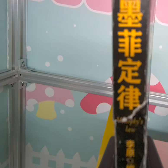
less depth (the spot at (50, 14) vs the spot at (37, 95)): the spot at (50, 14)
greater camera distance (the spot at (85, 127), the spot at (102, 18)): the spot at (85, 127)
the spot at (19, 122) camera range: 596 millimetres
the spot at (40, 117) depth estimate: 598 millimetres
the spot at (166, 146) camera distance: 252 millimetres
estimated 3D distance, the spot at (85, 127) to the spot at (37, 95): 190 millimetres
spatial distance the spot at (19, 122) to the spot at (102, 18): 429 millimetres
